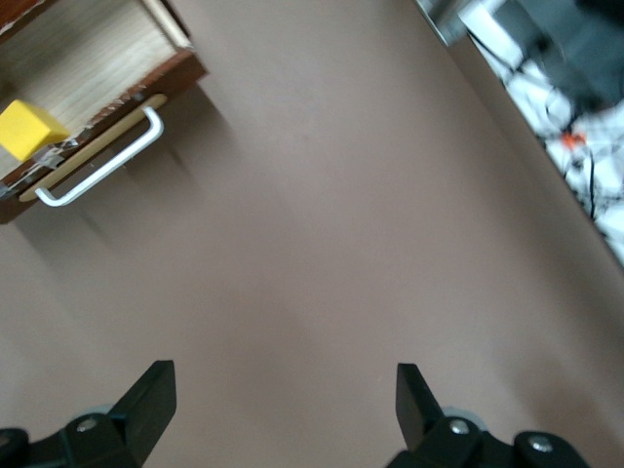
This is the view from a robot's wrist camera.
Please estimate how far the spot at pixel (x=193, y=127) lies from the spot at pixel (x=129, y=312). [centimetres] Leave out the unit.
31.2
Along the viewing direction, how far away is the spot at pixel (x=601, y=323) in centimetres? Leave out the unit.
62.6
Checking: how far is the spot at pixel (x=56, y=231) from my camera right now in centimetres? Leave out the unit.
59.0
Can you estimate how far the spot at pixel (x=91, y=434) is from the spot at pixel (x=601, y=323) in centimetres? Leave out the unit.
75.9
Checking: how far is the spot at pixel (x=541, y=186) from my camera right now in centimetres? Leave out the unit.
60.9
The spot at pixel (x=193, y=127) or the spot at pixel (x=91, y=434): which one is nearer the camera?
spot at pixel (x=91, y=434)
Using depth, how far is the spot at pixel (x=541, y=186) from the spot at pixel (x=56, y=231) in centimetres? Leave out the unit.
78.1
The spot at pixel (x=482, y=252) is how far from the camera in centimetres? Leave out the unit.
61.3
